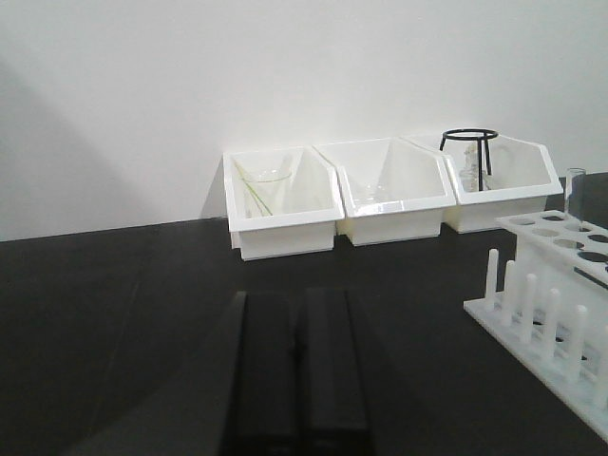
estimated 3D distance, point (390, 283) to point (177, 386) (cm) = 50.5
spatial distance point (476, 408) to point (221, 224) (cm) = 52.8
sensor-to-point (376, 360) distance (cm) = 8.8
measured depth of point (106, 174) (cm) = 79.7
